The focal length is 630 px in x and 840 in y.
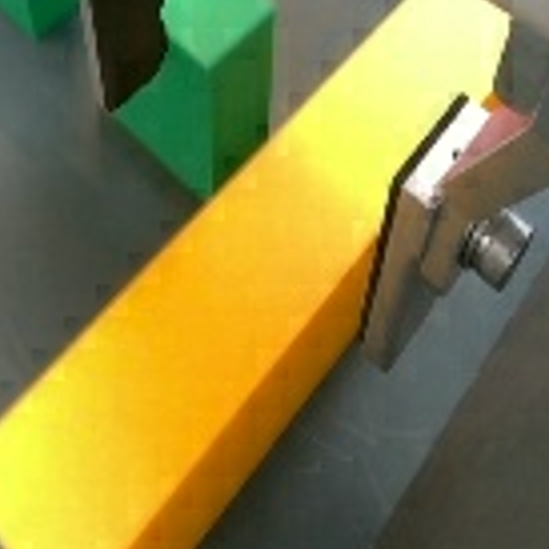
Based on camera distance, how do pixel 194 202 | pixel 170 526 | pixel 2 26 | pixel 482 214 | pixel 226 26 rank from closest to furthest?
pixel 482 214 → pixel 170 526 → pixel 226 26 → pixel 194 202 → pixel 2 26

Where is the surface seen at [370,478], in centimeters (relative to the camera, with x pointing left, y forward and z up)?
(-2.6, 17.2, -4.2)

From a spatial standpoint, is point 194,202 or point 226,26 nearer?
point 226,26

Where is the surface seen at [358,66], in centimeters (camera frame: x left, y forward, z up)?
(-2.5, 19.5, 4.7)

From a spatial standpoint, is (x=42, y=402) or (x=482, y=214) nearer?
(x=482, y=214)

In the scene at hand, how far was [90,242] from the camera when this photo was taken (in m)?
0.20

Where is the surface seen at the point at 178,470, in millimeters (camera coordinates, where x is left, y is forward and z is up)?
(21, 131, -32)

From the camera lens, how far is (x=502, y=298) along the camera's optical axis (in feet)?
0.67

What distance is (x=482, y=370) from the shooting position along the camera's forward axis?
0.18 metres

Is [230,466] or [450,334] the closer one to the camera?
[230,466]

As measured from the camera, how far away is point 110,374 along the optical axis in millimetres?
141

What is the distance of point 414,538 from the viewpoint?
0.15 meters

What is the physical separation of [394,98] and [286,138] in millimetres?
35

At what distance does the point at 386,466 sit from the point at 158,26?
0.11m

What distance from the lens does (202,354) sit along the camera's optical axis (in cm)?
14.5

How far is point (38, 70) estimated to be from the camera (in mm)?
242

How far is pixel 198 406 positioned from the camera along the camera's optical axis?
0.14m

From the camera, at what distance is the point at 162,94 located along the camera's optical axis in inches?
7.93

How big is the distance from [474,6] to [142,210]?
12.0cm

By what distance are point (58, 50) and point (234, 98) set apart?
3.77 inches

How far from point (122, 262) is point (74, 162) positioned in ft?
0.13

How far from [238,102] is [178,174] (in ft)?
0.11

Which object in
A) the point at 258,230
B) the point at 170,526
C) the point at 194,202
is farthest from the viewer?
the point at 194,202
